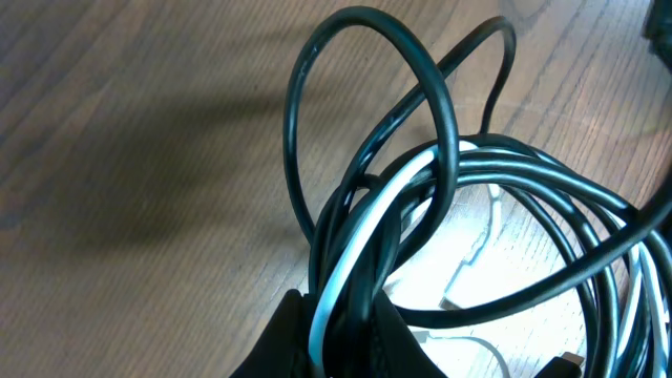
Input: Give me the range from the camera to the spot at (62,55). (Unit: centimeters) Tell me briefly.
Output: Estimated at 20.0 centimeters.
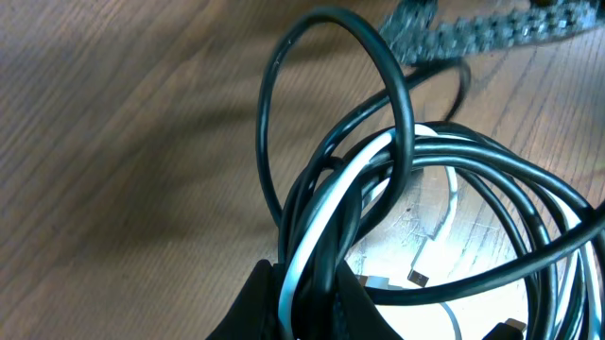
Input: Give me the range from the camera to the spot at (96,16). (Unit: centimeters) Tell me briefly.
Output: Estimated at 24.4 centimeters.
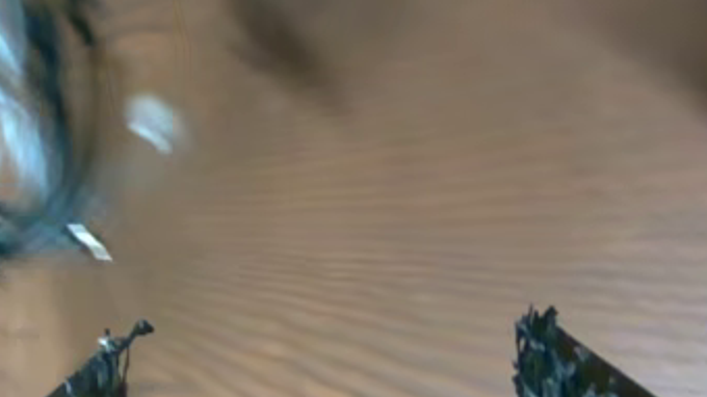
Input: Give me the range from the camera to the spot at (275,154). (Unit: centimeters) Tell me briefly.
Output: Estimated at 27.6 centimeters.
